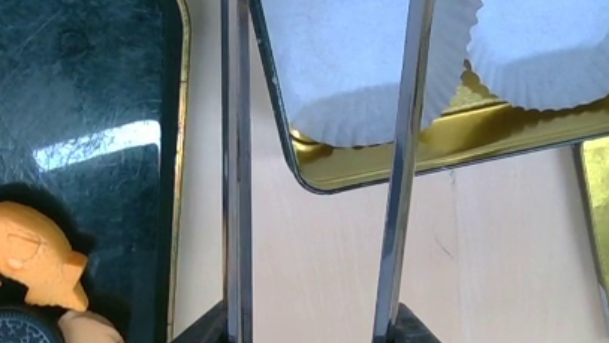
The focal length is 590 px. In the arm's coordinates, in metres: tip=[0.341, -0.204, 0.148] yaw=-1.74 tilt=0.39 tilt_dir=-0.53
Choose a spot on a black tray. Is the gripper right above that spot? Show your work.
Black tray: at (32, 59)
Where the gripper would land: (280, 137)
Gap right in the image ≈ -0.095 m
Gap up in the image ≈ 0.040 m
Image right, in the arm's axes = (cos(yaw), sin(yaw)) = (cos(-1.74), sin(-1.74)) = (-0.168, -0.986)
Image up, in the arm's axes = (-sin(yaw), cos(yaw)) = (0.986, -0.168)
Move = gap right × image right + gap up × image up = -0.095 × (-0.168, -0.986) + 0.040 × (0.986, -0.168) = (0.055, 0.087) m
Target = tip + move = (0.341, -0.204) + (0.055, 0.087) = (0.396, -0.117) m
Length of the move = √(0.055² + 0.087²) = 0.103 m
Lined up (within 0.02 m)? 0.103 ≥ 0.02, so no
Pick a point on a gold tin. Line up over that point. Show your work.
Gold tin: at (525, 138)
Where the gripper would land: (280, 137)
Gap right in the image ≈ 0.096 m
Gap up in the image ≈ 0.009 m
Image right, in the arm's axes = (cos(yaw), sin(yaw)) = (cos(-1.74), sin(-1.74)) = (-0.168, -0.986)
Image up, in the arm's axes = (-sin(yaw), cos(yaw)) = (0.986, -0.168)
Move = gap right × image right + gap up × image up = 0.096 × (-0.168, -0.986) + 0.009 × (0.986, -0.168) = (-0.007, -0.096) m
Target = tip + move = (0.341, -0.204) + (-0.007, -0.096) = (0.334, -0.300) m
Length of the move = √((-0.007)² + (-0.096)²) = 0.096 m
Lined up before moving (within 0.02 m)? 0.096 ≥ 0.02, so no
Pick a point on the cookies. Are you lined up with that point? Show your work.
Cookies: at (26, 252)
Where the gripper would land: (280, 137)
Gap right in the image ≈ -0.112 m
Gap up in the image ≈ -0.037 m
Image right, in the arm's axes = (cos(yaw), sin(yaw)) = (cos(-1.74), sin(-1.74)) = (-0.168, -0.986)
Image up, in the arm's axes = (-sin(yaw), cos(yaw)) = (0.986, -0.168)
Move = gap right × image right + gap up × image up = -0.112 × (-0.168, -0.986) + (-0.037) × (0.986, -0.168) = (-0.018, 0.117) m
Target = tip + move = (0.341, -0.204) + (-0.018, 0.117) = (0.323, -0.087) m
Length of the move = √((-0.018)² + 0.117²) = 0.118 m
Lined up (within 0.02 m)? 0.118 ≥ 0.02, so no
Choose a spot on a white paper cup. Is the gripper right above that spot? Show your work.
White paper cup: at (332, 29)
Where the gripper would land: (280, 137)
Gap right in the image ≈ 0.023 m
Gap up in the image ≈ 0.048 m
Image right, in the arm's axes = (cos(yaw), sin(yaw)) = (cos(-1.74), sin(-1.74)) = (-0.168, -0.986)
Image up, in the arm's axes = (-sin(yaw), cos(yaw)) = (0.986, -0.168)
Move = gap right × image right + gap up × image up = 0.023 × (-0.168, -0.986) + 0.048 × (0.986, -0.168) = (0.043, -0.031) m
Target = tip + move = (0.341, -0.204) + (0.043, -0.031) = (0.384, -0.235) m
Length of the move = √(0.043² + (-0.031)²) = 0.053 m
Lined up (within 0.02 m)? 0.053 ≥ 0.02, so no
